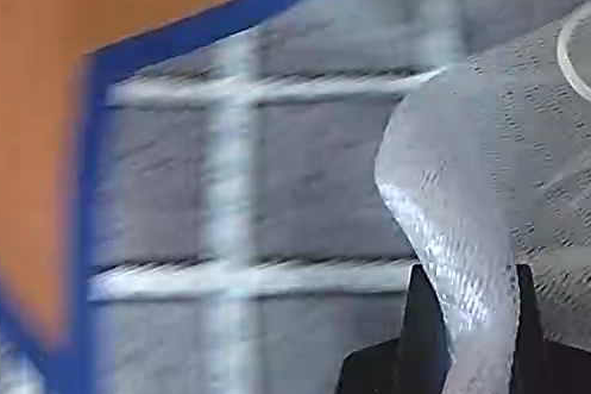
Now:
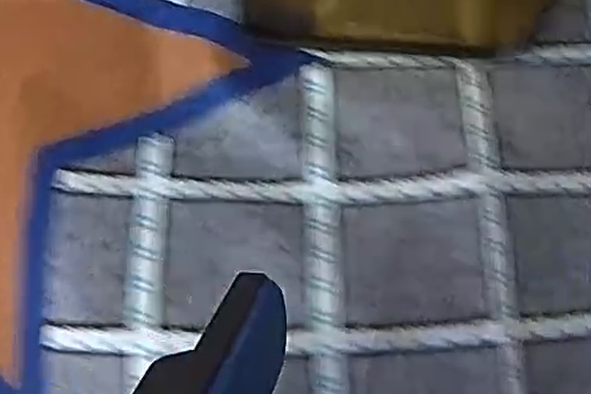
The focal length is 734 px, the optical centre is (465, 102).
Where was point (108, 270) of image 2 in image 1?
[181, 196]
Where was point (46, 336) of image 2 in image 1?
[102, 282]
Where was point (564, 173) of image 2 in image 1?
out of view
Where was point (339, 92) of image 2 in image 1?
out of view
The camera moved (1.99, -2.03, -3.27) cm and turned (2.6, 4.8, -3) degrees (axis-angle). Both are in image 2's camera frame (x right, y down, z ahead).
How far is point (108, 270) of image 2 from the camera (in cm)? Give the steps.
In image 1: (181, 196)
Lens distortion: too large to triangulate
Estimated depth ≈ 15.8 cm
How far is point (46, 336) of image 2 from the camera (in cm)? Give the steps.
In image 1: (102, 282)
Lens distortion: too large to triangulate
Estimated depth ≈ 14.7 cm
